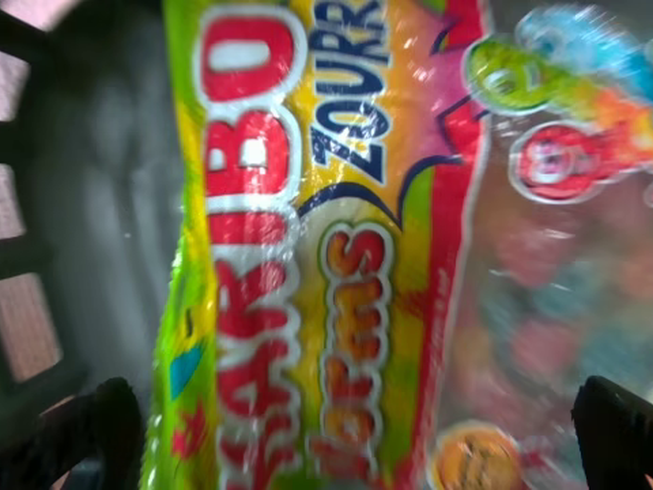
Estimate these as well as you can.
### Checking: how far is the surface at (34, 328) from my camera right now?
Roughly 12.8 cm

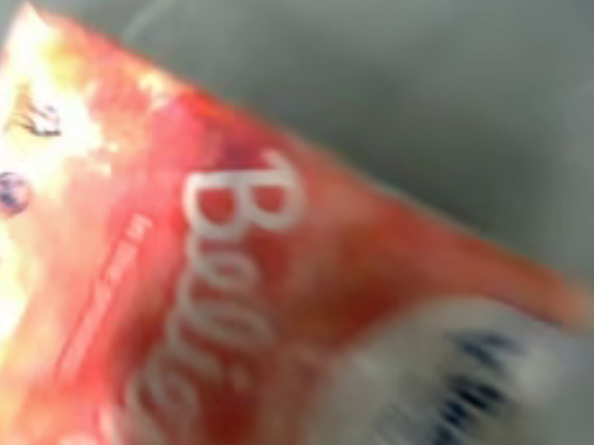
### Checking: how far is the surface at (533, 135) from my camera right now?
Roughly 14.1 cm

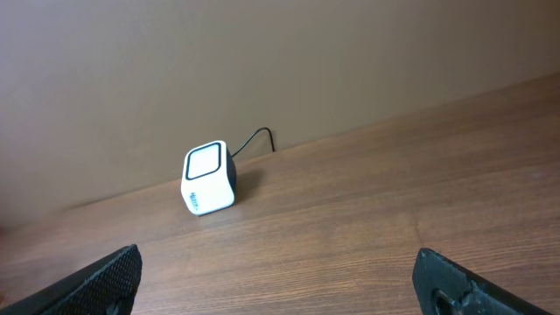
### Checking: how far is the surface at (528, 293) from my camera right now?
Roughly 22.9 cm

